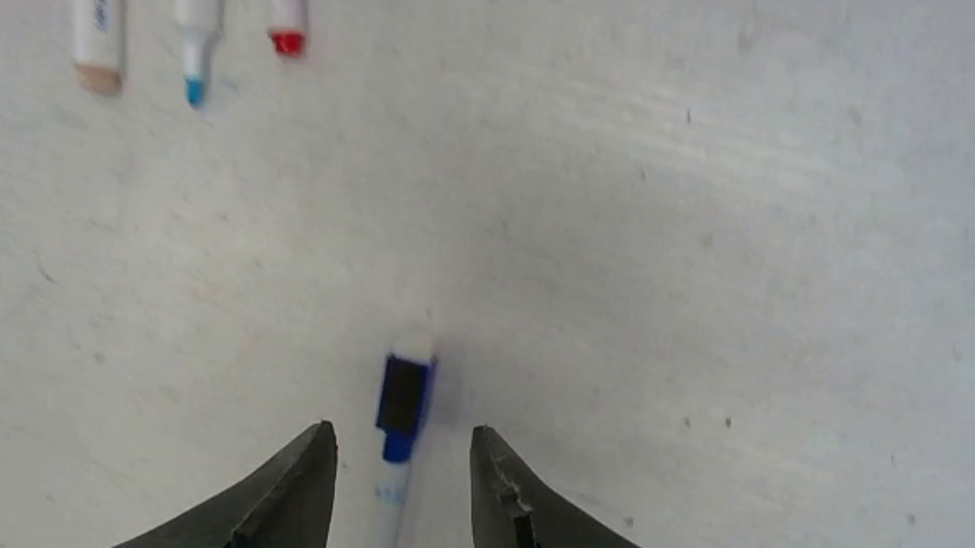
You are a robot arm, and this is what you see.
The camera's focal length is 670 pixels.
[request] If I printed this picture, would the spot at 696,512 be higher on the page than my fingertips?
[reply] No.
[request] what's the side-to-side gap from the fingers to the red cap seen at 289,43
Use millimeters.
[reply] Something like 33 millimeters left.
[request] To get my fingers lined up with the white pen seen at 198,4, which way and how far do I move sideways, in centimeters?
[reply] Maybe 5.8 centimeters left.
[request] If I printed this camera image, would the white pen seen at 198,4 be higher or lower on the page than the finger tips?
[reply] The white pen seen at 198,4 is higher in the camera image.
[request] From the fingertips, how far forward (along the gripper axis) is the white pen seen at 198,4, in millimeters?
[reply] Roughly 112 millimeters ahead of the tips.
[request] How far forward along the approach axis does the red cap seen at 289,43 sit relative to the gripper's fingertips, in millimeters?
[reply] The red cap seen at 289,43: 103 millimeters.
